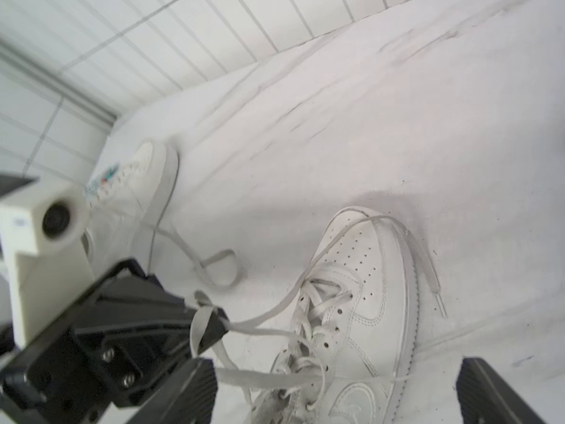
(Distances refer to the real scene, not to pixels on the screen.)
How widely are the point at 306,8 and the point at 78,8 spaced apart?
0.412 metres

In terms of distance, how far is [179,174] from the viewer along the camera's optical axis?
61.1 cm

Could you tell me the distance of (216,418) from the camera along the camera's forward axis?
1.231ft

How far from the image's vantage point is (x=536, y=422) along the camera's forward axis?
63 mm

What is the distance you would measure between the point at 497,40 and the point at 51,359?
448 mm

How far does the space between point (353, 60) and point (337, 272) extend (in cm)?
31.1

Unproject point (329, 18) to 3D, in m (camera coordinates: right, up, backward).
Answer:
(0.079, 0.295, -0.502)

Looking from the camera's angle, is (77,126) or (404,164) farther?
(77,126)

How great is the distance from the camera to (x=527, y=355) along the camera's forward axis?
8.49 inches

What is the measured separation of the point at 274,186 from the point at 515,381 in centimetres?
33.0

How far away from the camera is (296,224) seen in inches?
15.75

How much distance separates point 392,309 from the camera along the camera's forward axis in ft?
0.833

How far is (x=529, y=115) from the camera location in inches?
10.43

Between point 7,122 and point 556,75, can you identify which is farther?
point 7,122

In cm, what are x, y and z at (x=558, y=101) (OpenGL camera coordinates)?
(25.6, 9.5, -25.3)

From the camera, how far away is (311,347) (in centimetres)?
23.8

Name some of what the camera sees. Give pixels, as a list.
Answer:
- loose lace (430,276)

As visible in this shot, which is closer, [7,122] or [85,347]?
[85,347]
